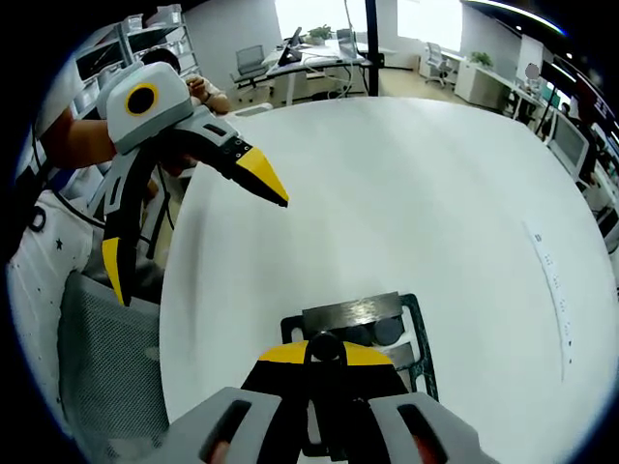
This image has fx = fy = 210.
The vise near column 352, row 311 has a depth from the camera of 15.3 cm.
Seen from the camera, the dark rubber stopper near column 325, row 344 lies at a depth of 11.8 cm.
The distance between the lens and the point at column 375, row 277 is 21.0 cm.
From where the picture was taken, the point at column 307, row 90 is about 215.8 cm away.
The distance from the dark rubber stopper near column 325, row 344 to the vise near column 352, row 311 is 4.3 cm.
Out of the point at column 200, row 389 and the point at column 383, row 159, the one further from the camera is the point at column 383, row 159.
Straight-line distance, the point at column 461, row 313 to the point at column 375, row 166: 23.8 cm.
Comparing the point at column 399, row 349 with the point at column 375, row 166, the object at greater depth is the point at column 375, row 166.
